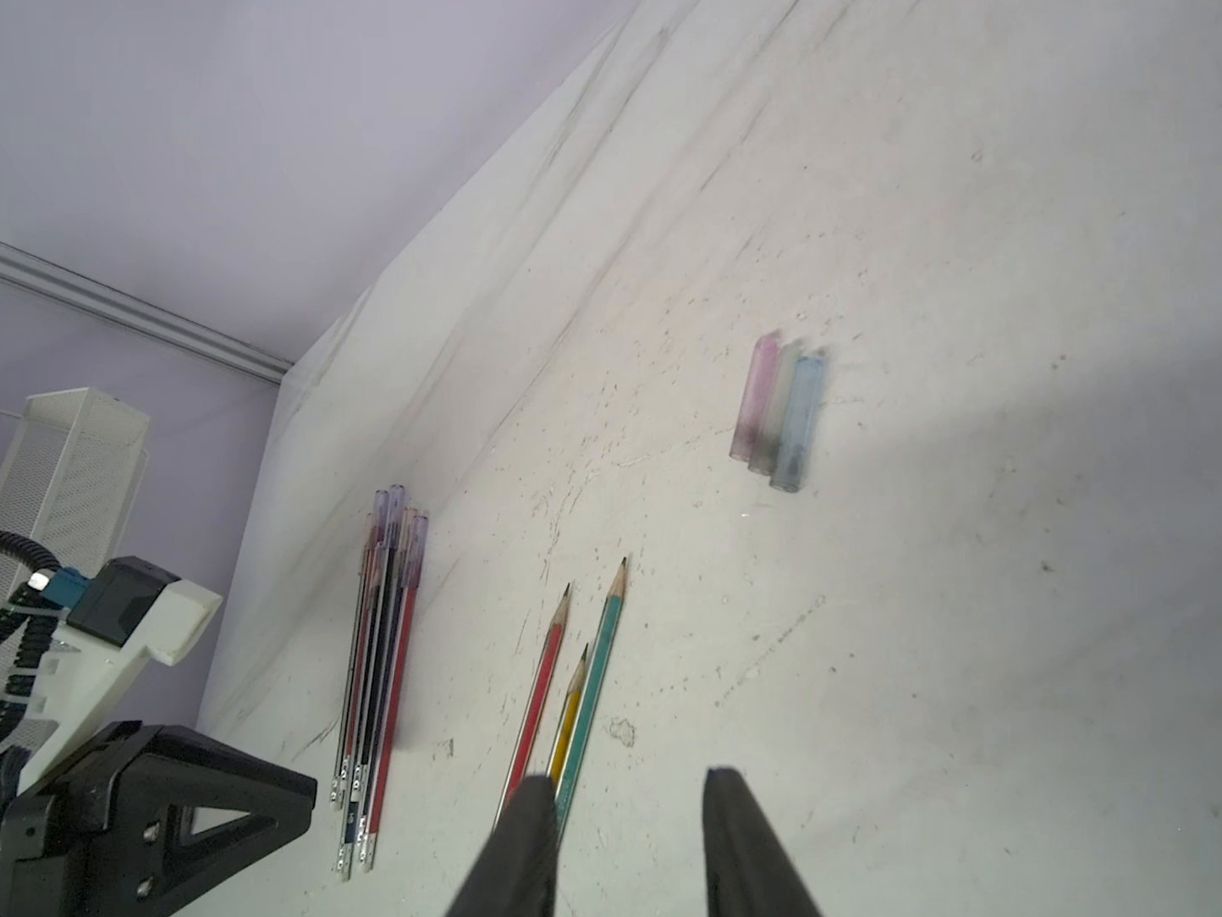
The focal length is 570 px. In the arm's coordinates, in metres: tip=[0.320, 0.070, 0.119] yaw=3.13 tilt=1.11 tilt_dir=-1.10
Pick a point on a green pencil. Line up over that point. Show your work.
Green pencil: pixel (618, 589)
Going straight down, the gripper lands at: (872, 793)
Gap right in the picture ≈ -0.097 m
Gap up in the picture ≈ 0.073 m
Picture right, in the arm's axes = (cos(yaw), sin(yaw)) = (cos(3.13), sin(3.13)) = (-1.000, 0.012)
Picture up, in the arm's axes = (-sin(yaw), cos(yaw)) = (-0.012, -1.000)
Move = gap right * picture right + gap up * picture up = -0.097 * (-1.000, 0.012) + 0.073 * (-0.012, -1.000) = (0.096, -0.074) m
Target = tip + move = (0.320, 0.070) + (0.096, -0.074) = (0.416, -0.004) m
Length of the move = sqrt(0.096^2 + (-0.074)^2) = 0.121 m
Lined up before the move (within 0.02 m)? 0.121 >= 0.02, so no
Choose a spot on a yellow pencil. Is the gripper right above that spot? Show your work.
Yellow pencil: pixel (578, 682)
Going straight down, the gripper lands at: (872, 793)
Gap right in the picture ≈ -0.121 m
Gap up in the picture ≈ 0.039 m
Picture right, in the arm's axes = (cos(yaw), sin(yaw)) = (cos(3.13), sin(3.13)) = (-1.000, 0.012)
Picture up, in the arm's axes = (-sin(yaw), cos(yaw)) = (-0.012, -1.000)
Move = gap right * picture right + gap up * picture up = -0.121 * (-1.000, 0.012) + 0.039 * (-0.012, -1.000) = (0.121, -0.040) m
Target = tip + move = (0.320, 0.070) + (0.121, -0.040) = (0.441, 0.030) m
Length of the move = sqrt(0.121^2 + (-0.040)^2) = 0.127 m
Lined up (within 0.02 m)? 0.127 >= 0.02, so no
